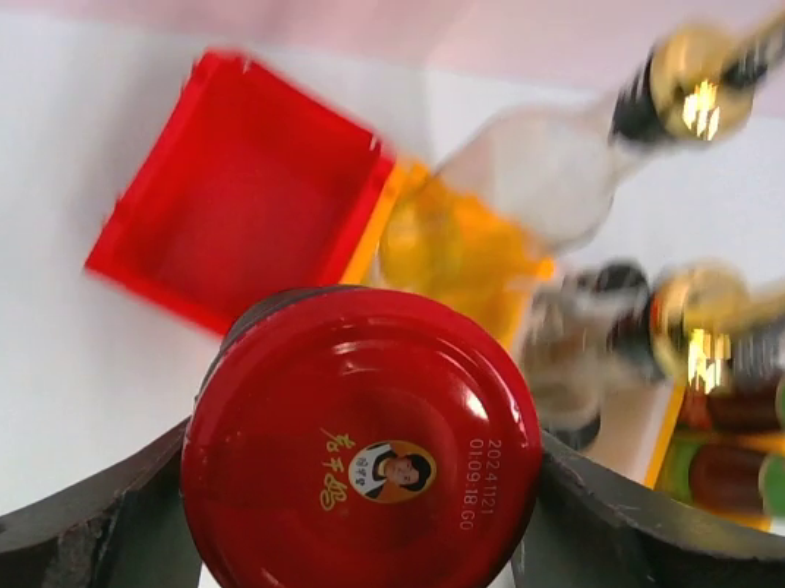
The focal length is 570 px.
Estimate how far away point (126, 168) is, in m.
0.364
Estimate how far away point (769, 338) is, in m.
0.146
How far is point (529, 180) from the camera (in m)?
0.229
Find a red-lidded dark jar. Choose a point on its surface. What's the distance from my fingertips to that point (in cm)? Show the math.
Where the fingertips would meet: pixel (358, 423), depth ≈ 14.9 cm
Red-lidded dark jar: pixel (362, 461), depth ≈ 10.2 cm
Forward = object depth - fingertip depth = 10.2 - 14.9 = -4.7 cm
Right of the fingertips ≈ 0.1 cm
Down from the fingertips ≈ 0.1 cm
Distance = √(forward² + right² + down²) = √((-4.7)² + 0.1² + 0.1²) = 4.7 cm
